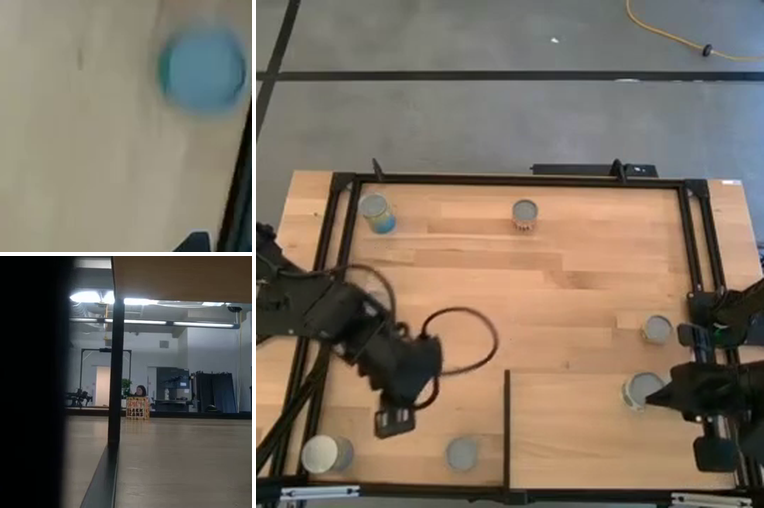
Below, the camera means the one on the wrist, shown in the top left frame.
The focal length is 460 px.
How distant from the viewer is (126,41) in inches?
14.11

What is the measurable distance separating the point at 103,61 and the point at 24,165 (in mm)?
97

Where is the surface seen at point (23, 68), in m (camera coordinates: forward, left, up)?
(0.344, 0.071, 0.040)

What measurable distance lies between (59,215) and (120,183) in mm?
53

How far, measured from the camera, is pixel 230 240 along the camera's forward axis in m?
0.390

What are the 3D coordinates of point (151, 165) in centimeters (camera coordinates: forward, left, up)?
(37.3, -2.2, -3.3)

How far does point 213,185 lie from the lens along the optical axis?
1.274ft

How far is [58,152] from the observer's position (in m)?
0.355

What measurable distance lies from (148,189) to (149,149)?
0.033 m

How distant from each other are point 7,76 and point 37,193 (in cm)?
8.8

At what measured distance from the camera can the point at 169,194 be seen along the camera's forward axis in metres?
0.379

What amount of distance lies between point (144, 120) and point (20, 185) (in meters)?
0.106

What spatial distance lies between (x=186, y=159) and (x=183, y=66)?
0.076 m

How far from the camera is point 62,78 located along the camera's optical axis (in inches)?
13.80

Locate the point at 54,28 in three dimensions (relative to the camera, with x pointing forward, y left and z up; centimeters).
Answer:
(34.6, 5.0, 6.9)

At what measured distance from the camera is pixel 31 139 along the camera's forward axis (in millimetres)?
350

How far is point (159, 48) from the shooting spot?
365mm

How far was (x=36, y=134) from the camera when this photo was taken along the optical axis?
0.350m
